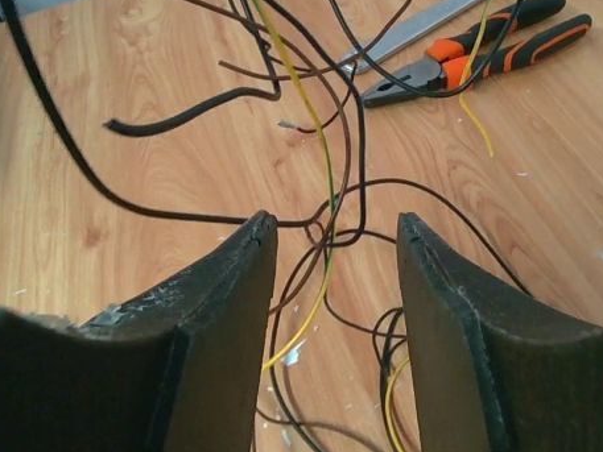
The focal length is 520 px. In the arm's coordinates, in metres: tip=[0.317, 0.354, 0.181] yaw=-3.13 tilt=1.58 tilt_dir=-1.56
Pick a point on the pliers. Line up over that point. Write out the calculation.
Pliers: pixel (438, 70)
Going straight down, the gripper lands at: (363, 394)
Gap right in the picture ≈ 0.067 m
Gap up in the picture ≈ 0.231 m
Picture right, in the arm's axes = (cos(yaw), sin(yaw)) = (cos(-3.13), sin(-3.13)) = (-1.000, -0.012)
Picture up, in the arm's axes = (-sin(yaw), cos(yaw)) = (0.012, -1.000)
Move = gap right × picture right + gap up × picture up = 0.067 × (-1.000, -0.012) + 0.231 × (0.012, -1.000) = (-0.064, -0.232) m
Target = tip + move = (0.317, 0.354) + (-0.064, -0.232) = (0.253, 0.122) m
Distance to move = √((-0.064)² + (-0.232)²) = 0.241 m
Lined up already (within 0.02 m)? 0.241 ≥ 0.02, so no
